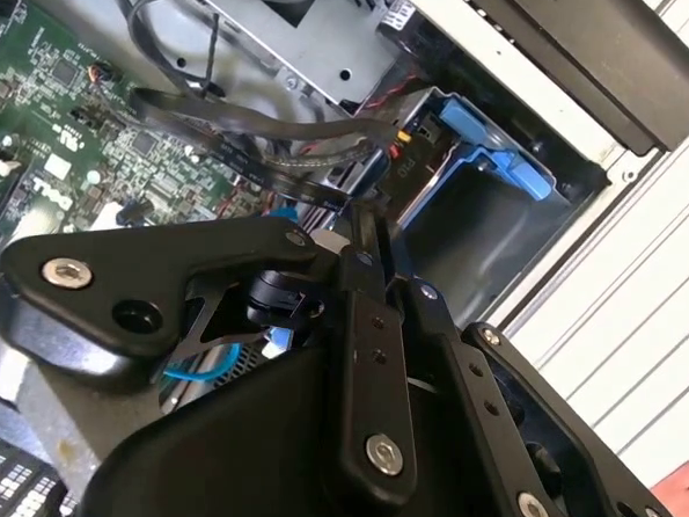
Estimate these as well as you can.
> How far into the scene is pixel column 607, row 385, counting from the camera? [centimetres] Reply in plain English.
Measured from the camera, pixel column 607, row 385 is 36.6 cm away.
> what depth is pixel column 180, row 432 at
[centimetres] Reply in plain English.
In camera coordinates, pixel column 180, row 432 has a depth of 6.3 cm.
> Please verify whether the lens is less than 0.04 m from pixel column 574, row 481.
nope
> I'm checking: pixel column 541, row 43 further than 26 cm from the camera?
nope
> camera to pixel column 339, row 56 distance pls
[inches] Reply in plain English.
Along the camera's viewing axis, pixel column 339, row 56 is 8.1 in out.
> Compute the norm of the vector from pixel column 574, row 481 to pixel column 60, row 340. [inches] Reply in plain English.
The actual distance between pixel column 574, row 481 and pixel column 60, row 340 is close to 3.7 in.
